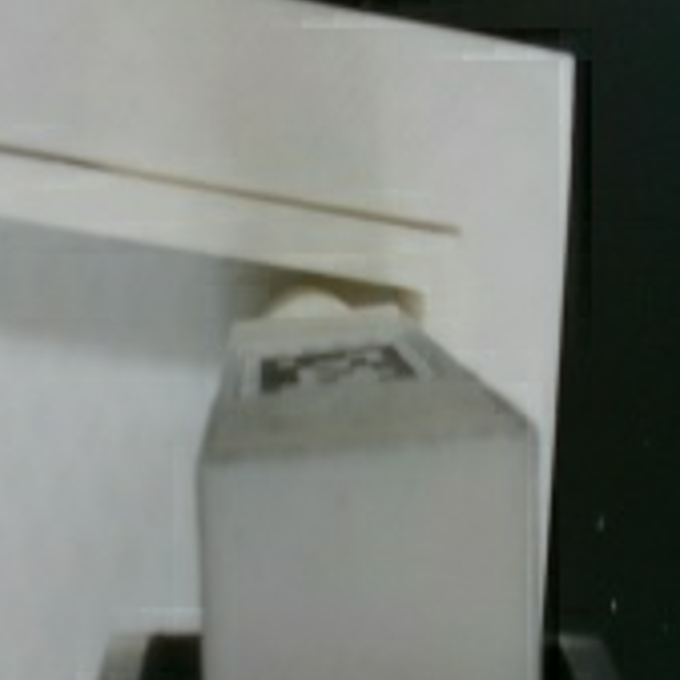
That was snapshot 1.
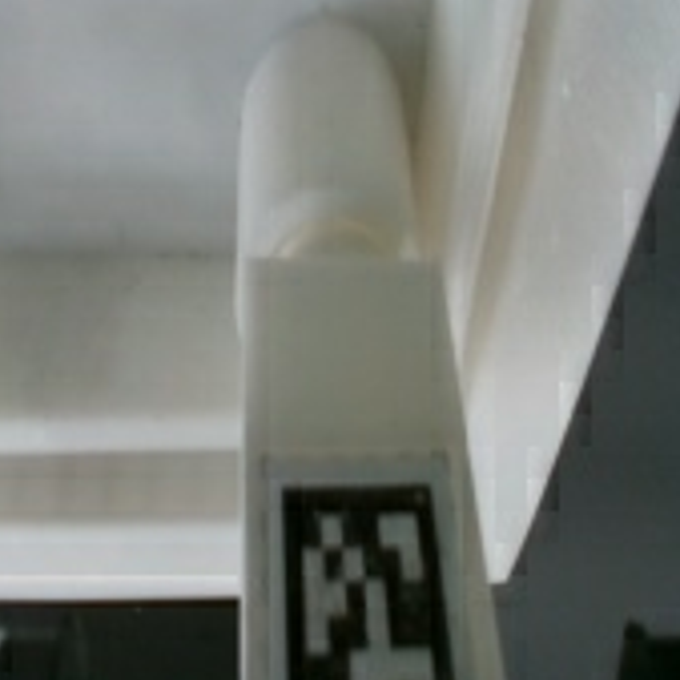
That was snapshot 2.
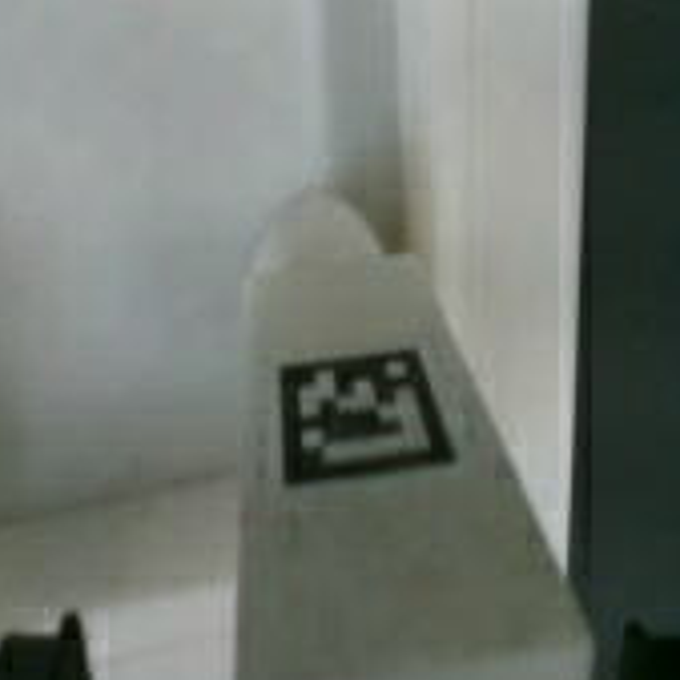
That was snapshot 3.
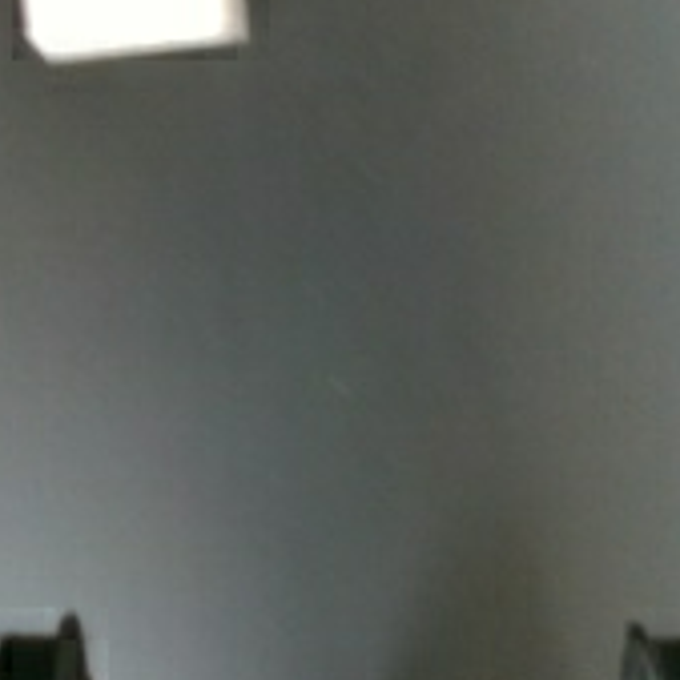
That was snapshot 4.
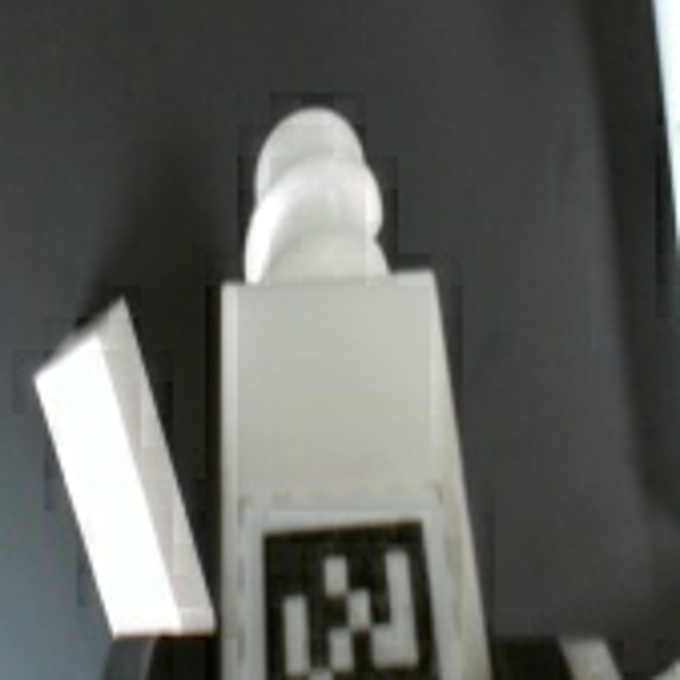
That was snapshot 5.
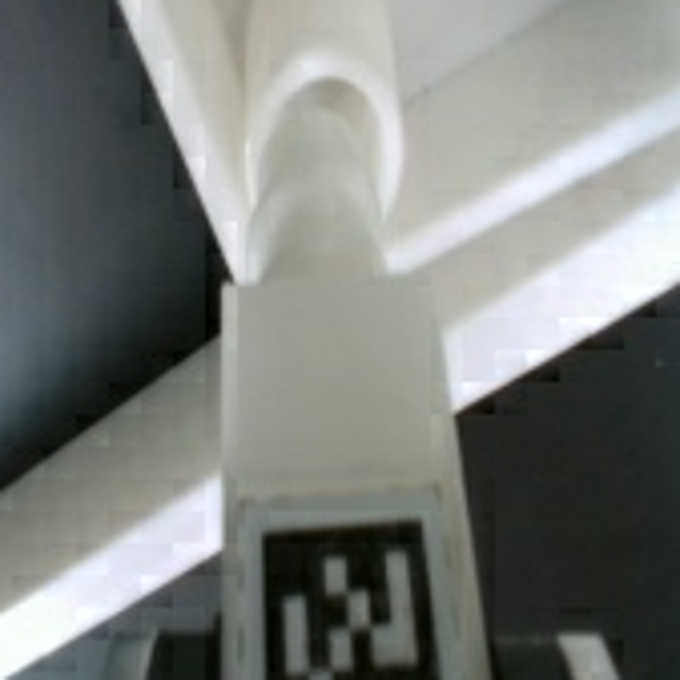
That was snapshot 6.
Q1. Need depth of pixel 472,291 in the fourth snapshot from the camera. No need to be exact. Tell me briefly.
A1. That's 0.14 metres.

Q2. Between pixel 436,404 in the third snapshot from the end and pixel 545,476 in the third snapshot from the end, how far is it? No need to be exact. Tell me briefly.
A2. 0.03 metres or so.

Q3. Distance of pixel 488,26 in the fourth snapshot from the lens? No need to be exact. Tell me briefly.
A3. About 0.13 metres from the camera.

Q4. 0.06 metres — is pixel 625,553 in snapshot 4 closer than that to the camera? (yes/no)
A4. No

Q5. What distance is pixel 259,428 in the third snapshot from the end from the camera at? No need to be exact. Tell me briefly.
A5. I'd estimate 0.15 metres.

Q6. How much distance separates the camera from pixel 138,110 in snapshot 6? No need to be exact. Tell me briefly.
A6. 0.16 metres.

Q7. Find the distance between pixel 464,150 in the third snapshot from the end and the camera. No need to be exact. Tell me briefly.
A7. I'd say 0.14 metres.

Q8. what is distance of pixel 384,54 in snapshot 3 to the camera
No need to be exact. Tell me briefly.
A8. Roughly 0.13 metres from the viewpoint.

